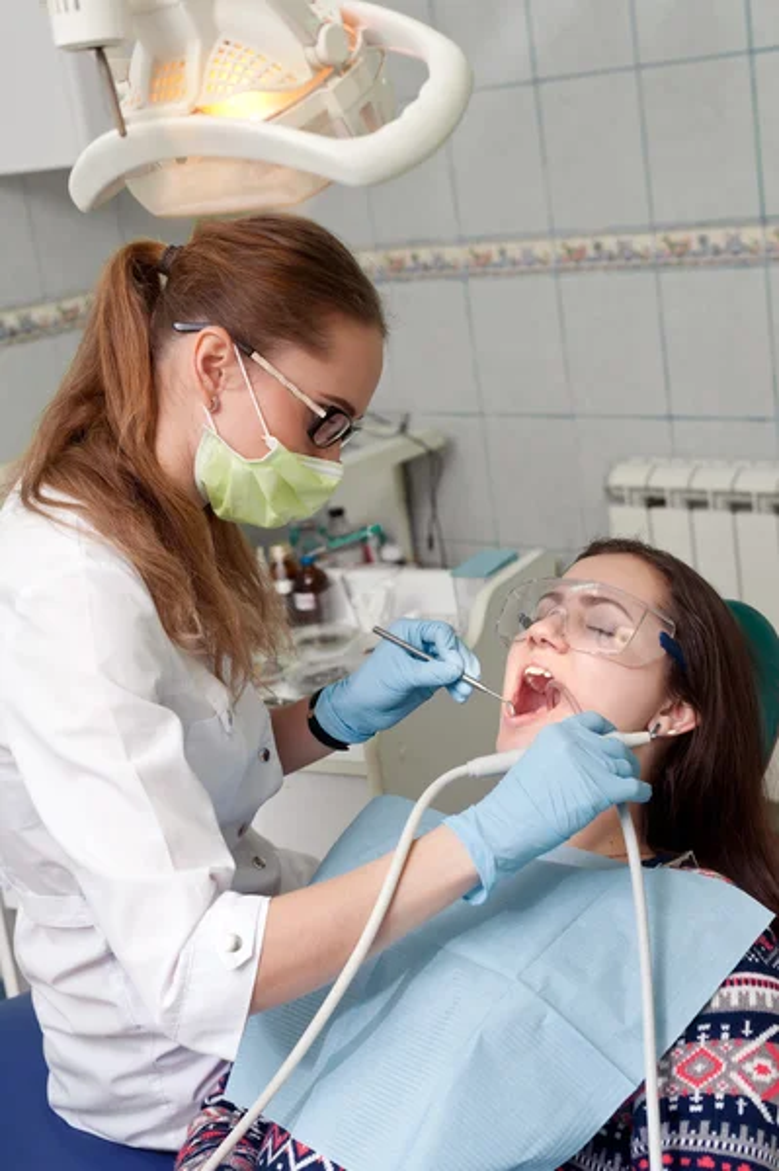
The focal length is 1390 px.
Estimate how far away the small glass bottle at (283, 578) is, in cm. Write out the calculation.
Opposite edges: (286, 543), (289, 620)
Real size: about 15.2 cm
Size in the image = sqrt((289 - 286)^2 + (620 - 543)^2) = 77 px
Distance from the camera = focal length * real size / size in the image = 1390 * 15.2 / 77 = 274.4 cm
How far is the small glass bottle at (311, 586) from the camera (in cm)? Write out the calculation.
Opposite edges: (311, 557), (300, 625)
Real size: about 13.5 cm
Size in the image = sqrt((311 - 300)^2 + (625 - 557)^2) = 69 px
Distance from the camera = focal length * real size / size in the image = 1390 * 13.5 / 69 = 272.0 cm
